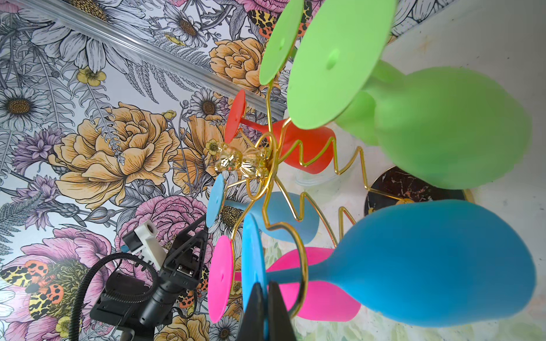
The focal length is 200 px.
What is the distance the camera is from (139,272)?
62.5cm

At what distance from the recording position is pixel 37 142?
53.2 cm

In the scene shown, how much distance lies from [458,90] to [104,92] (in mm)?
829

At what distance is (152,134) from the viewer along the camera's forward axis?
66.8 cm

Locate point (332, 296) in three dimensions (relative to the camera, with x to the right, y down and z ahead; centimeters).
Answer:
(6.7, 13.4, 21.9)

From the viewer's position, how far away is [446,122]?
0.134m

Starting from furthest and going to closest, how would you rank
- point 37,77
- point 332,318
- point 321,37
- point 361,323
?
point 37,77
point 361,323
point 332,318
point 321,37

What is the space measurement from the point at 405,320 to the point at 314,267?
52 millimetres

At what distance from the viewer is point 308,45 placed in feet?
0.450

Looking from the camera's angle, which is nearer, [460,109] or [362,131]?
[460,109]

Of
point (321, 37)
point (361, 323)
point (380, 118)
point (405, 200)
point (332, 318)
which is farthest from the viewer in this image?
point (361, 323)

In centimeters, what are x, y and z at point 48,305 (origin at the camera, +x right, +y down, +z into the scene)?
(-64.7, 36.3, 51.6)

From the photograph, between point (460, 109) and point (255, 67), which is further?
point (255, 67)

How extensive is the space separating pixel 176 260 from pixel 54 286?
1.789 ft

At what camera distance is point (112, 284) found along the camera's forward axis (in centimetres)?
32.4

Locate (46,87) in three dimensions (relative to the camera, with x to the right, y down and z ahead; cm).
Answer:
(-65.1, -22.3, 54.9)

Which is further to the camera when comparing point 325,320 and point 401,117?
point 325,320

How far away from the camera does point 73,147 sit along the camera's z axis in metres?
0.567

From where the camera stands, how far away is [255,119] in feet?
2.835

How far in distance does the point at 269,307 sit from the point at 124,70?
0.831m

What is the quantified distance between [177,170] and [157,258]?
405mm

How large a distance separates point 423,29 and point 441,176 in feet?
1.277

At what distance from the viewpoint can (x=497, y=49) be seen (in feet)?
0.993
